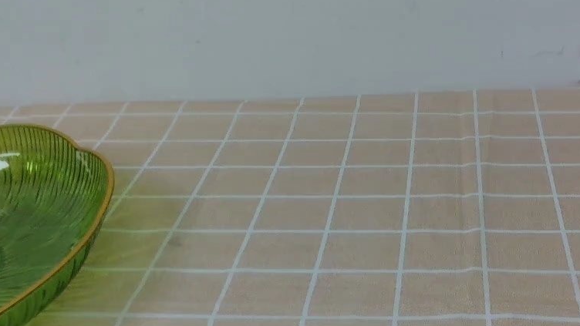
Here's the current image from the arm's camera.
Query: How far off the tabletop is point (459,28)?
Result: roughly 5.5 cm
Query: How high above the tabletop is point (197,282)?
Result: roughly 0.0 cm
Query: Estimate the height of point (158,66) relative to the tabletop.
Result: roughly 3.2 cm
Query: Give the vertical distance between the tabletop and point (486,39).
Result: roughly 4.4 cm
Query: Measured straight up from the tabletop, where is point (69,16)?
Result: roughly 7.7 cm
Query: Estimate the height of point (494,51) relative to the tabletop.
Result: roughly 3.4 cm
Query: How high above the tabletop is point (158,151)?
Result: roughly 0.0 cm
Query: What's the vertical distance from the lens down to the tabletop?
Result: roughly 23.6 cm
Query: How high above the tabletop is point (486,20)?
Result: roughly 6.0 cm
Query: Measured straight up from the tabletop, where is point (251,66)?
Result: roughly 2.9 cm
